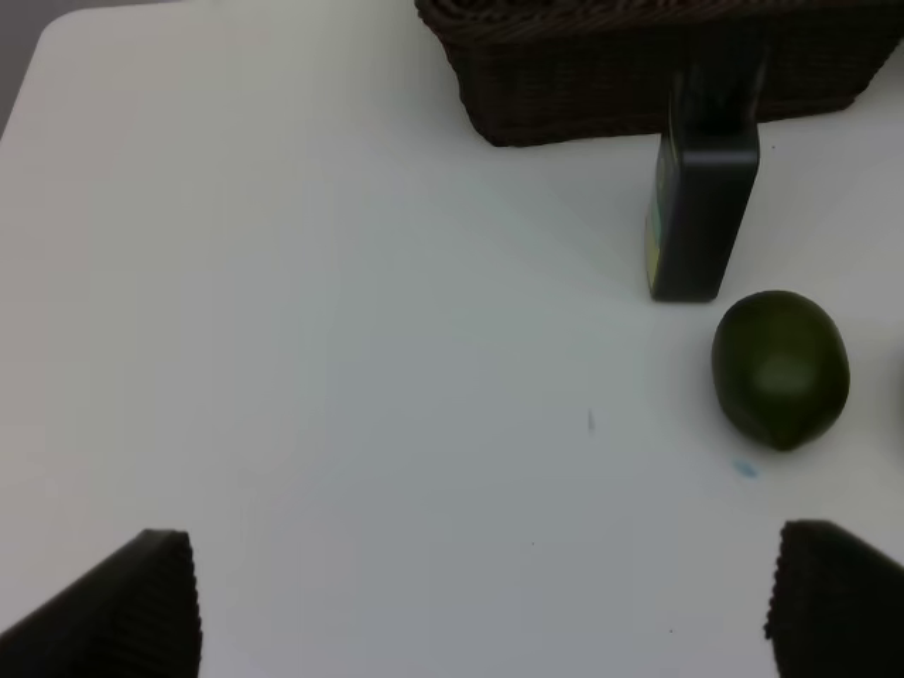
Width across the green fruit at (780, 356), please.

5.8 cm

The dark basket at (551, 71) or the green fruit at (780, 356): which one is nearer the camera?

the green fruit

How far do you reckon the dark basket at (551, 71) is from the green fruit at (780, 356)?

19.7 cm

